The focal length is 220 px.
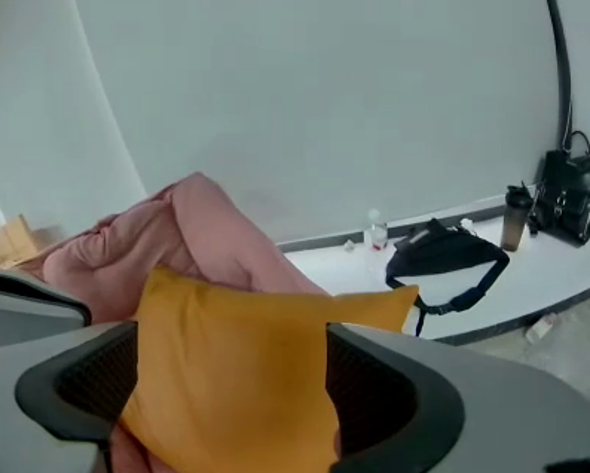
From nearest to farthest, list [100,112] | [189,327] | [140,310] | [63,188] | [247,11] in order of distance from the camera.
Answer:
[189,327] → [140,310] → [247,11] → [100,112] → [63,188]

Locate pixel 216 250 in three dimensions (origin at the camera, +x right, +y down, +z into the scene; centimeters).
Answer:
(-17.8, 3.5, 49.1)

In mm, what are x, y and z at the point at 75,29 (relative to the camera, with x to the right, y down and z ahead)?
(-760, -778, 359)

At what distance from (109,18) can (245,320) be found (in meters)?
0.993

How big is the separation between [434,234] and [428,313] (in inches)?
9.62

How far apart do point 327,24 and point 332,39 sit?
0.043 m

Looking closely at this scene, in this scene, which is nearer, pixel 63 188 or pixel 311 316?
pixel 311 316

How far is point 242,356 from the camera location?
0.898ft

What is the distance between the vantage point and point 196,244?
1.672ft

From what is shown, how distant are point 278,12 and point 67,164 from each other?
1.094 m

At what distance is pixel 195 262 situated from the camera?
0.525 m

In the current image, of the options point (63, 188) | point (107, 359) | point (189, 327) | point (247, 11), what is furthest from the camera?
point (63, 188)

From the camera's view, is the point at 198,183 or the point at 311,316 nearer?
the point at 311,316

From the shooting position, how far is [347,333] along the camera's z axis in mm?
106

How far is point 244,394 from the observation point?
25.0 cm

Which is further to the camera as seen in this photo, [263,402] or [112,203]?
[112,203]

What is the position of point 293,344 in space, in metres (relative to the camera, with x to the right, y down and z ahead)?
(0.002, 0.132, 0.271)

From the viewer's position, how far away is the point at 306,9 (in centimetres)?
43.9

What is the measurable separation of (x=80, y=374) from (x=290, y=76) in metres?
0.698

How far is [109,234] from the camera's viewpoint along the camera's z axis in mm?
407

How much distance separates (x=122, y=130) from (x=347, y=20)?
2.673ft

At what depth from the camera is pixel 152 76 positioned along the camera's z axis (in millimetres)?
509

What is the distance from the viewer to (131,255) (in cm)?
43.2
